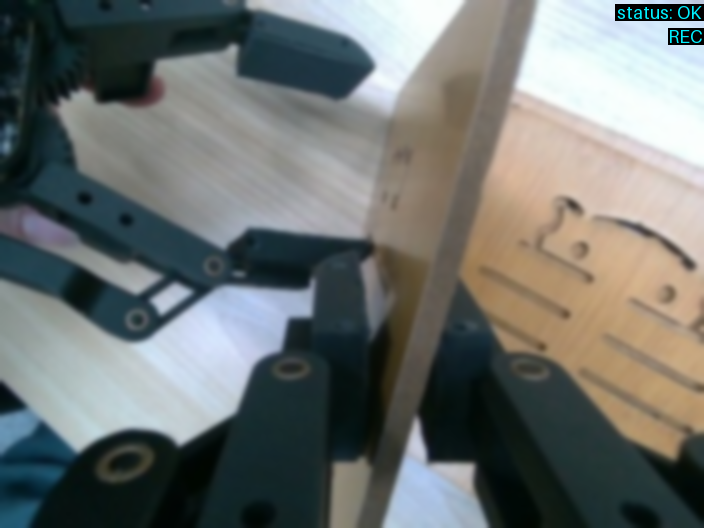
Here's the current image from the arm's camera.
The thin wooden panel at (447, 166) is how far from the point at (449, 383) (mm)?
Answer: 34 mm
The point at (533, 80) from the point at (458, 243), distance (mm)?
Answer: 138 mm
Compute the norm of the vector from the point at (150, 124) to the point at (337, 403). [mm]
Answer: 198 mm
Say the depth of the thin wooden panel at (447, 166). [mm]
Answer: 69 mm
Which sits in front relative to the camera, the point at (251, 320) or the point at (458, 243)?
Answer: The point at (458, 243)
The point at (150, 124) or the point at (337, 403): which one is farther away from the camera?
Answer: The point at (150, 124)
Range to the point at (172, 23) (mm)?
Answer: 133 mm
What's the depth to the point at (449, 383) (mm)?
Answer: 77 mm
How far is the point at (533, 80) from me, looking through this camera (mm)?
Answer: 175 mm
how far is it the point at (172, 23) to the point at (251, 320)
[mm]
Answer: 131 mm
